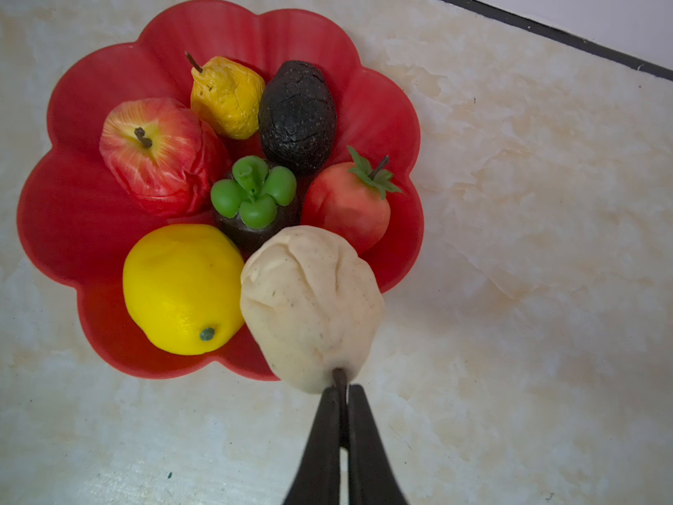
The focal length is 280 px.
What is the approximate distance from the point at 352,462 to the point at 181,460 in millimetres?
188

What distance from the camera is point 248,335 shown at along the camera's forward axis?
6.97 inches

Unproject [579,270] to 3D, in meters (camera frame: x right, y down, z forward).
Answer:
(0.214, 0.015, 0.244)

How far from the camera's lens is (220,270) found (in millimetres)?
153

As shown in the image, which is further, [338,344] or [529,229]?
[529,229]

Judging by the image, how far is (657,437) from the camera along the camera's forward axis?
0.730 ft

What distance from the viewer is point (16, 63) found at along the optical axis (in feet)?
0.787

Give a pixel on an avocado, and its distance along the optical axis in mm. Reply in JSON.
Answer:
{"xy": [299, 116], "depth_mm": 187}

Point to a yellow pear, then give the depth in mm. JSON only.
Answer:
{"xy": [226, 96], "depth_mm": 193}

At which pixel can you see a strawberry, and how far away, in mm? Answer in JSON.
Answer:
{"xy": [348, 205], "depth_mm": 172}

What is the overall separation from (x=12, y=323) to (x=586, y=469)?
0.428m

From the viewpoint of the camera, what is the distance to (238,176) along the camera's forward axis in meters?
0.167

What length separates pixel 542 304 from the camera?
9.28 inches

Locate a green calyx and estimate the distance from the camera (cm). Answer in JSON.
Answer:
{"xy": [255, 197], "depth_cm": 17.1}

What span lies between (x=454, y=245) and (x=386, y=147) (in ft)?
0.319

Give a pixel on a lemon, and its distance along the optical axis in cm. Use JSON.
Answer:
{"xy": [183, 289], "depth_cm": 14.6}

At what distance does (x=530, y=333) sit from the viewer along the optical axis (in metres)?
0.230

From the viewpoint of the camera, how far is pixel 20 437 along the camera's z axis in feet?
0.632

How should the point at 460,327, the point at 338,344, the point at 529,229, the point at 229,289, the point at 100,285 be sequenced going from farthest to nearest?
the point at 529,229, the point at 460,327, the point at 100,285, the point at 229,289, the point at 338,344

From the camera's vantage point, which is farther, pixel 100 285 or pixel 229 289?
pixel 100 285

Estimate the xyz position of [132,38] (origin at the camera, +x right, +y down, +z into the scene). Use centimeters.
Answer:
(-18.3, -17.9, 25.3)

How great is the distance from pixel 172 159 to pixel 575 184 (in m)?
0.335

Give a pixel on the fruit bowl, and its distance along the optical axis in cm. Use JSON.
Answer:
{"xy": [64, 210], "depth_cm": 18.0}
